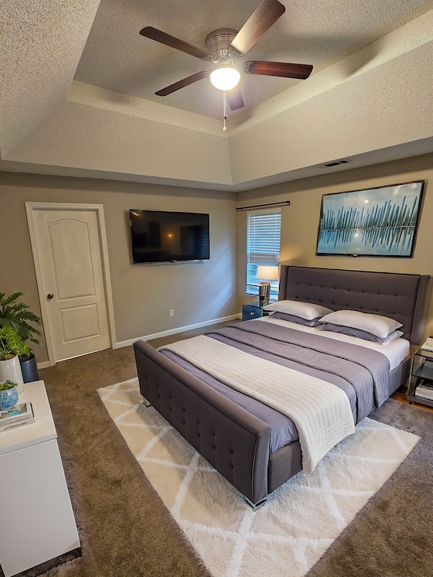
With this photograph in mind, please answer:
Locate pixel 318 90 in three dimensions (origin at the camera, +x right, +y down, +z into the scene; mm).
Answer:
(979, -1903, 2643)

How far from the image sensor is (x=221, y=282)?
17.2 feet

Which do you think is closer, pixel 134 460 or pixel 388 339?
pixel 134 460

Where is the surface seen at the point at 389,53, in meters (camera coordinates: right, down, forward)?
(1.32, -1.79, 2.12)

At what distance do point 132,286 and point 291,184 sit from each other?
285 centimetres

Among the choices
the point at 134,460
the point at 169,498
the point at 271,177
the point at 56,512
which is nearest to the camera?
the point at 56,512

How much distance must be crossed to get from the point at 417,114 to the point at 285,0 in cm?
135

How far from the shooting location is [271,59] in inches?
95.6

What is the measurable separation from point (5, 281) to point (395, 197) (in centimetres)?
459

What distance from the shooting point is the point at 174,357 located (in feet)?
8.27

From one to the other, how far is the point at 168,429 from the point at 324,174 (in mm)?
3555

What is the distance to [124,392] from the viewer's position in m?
2.90

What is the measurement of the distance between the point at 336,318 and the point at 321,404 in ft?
5.18

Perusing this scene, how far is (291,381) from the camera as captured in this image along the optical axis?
2028mm

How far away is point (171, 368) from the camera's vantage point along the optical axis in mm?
2107

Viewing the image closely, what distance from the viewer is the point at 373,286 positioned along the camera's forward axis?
10.6ft

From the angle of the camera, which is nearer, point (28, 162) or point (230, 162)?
point (28, 162)

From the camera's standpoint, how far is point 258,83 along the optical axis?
106 inches

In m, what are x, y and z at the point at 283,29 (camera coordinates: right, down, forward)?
(0.49, -1.90, 2.01)

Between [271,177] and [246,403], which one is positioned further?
[271,177]

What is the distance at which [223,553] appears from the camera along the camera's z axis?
1386 mm

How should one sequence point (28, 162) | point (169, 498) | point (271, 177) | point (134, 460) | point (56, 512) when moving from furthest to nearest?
1. point (271, 177)
2. point (28, 162)
3. point (134, 460)
4. point (169, 498)
5. point (56, 512)

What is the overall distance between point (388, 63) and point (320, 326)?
252 cm
